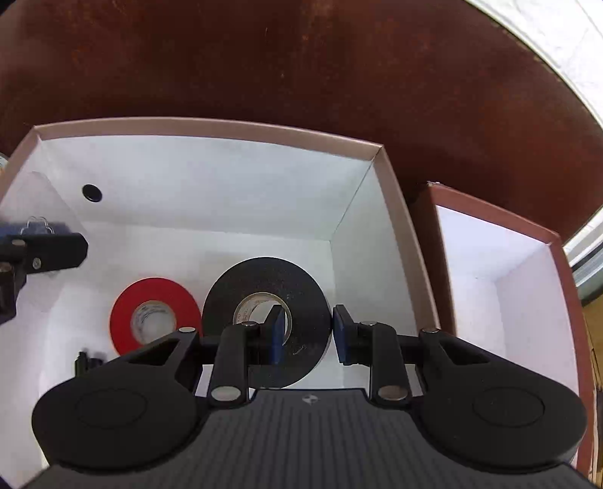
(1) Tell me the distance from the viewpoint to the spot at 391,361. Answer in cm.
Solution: That's 7.2 cm.
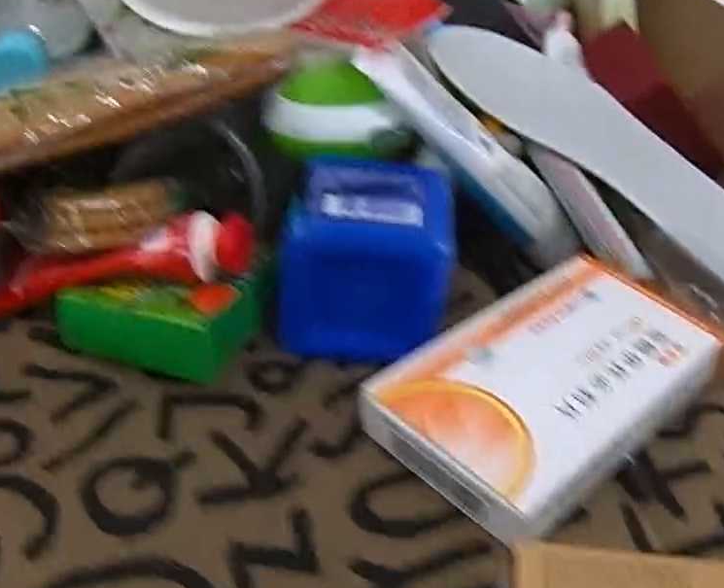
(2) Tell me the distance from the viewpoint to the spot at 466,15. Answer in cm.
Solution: That's 42.3 cm.
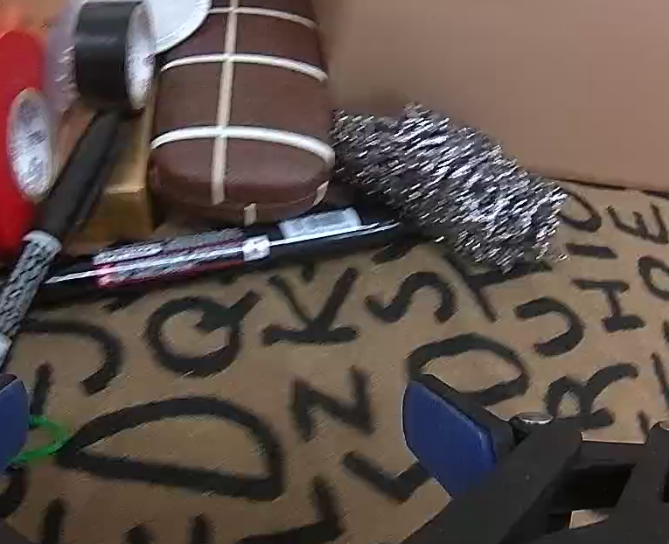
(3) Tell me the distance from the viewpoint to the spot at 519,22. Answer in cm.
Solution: That's 21.7 cm.
